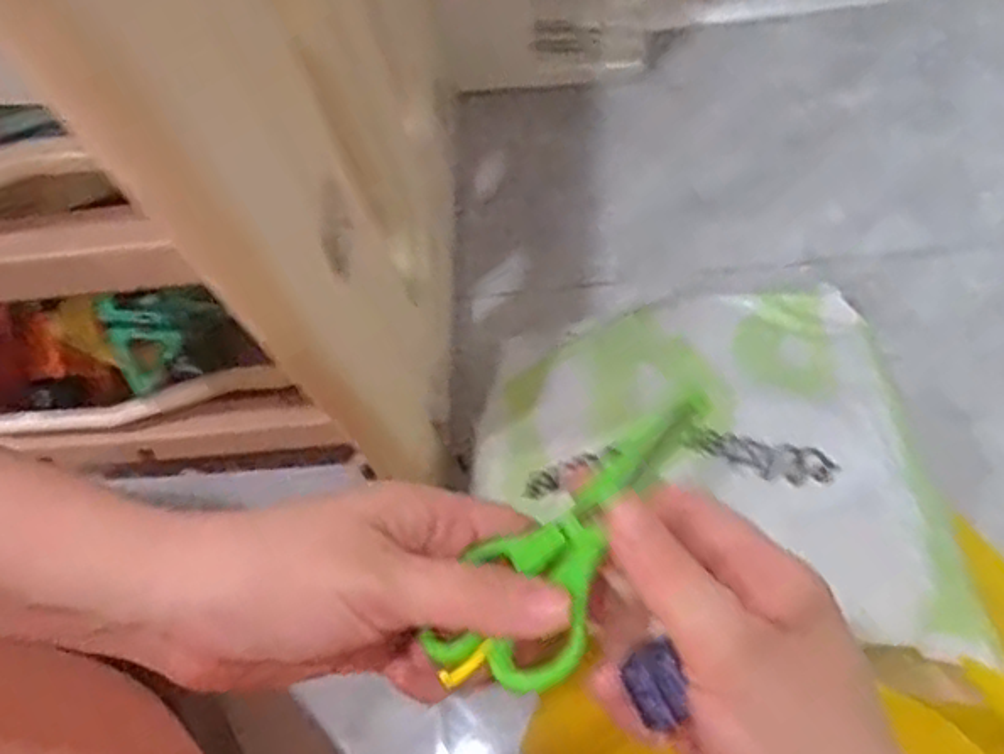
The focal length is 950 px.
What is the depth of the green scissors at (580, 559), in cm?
31.6
